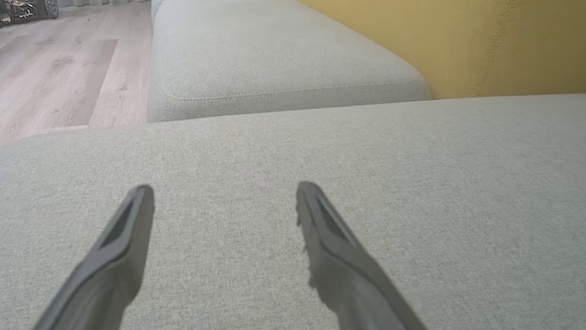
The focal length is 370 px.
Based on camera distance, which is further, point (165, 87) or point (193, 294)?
point (165, 87)

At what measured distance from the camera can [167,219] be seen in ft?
0.99

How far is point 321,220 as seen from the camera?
91 mm

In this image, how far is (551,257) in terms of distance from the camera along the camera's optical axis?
0.31m

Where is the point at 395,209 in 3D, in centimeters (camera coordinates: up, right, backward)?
(-3.8, 8.6, -33.6)

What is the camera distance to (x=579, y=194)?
1.225 feet

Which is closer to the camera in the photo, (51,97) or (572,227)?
(572,227)

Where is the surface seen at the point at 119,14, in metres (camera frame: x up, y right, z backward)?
(1.237, -1.399, -2.765)

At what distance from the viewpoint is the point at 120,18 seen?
8.760 feet

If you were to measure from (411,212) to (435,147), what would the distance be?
12.6cm

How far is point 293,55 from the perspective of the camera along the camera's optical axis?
75.7 cm

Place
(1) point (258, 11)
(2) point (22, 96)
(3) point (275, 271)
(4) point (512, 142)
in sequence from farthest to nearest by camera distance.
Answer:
(2) point (22, 96)
(1) point (258, 11)
(4) point (512, 142)
(3) point (275, 271)

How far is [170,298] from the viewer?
242mm

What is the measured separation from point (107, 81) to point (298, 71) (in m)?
1.20

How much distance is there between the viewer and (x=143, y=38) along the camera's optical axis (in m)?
2.17

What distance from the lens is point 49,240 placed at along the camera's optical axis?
0.900 feet

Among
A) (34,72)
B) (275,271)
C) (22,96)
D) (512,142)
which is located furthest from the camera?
(34,72)

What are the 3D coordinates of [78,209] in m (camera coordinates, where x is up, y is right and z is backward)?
(-0.042, -0.197, -0.307)

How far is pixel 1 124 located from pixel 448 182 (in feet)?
4.74

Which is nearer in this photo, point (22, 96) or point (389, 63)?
point (389, 63)

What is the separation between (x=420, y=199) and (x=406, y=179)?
0.03m

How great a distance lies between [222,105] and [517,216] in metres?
0.46

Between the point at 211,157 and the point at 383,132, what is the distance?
8.10 inches
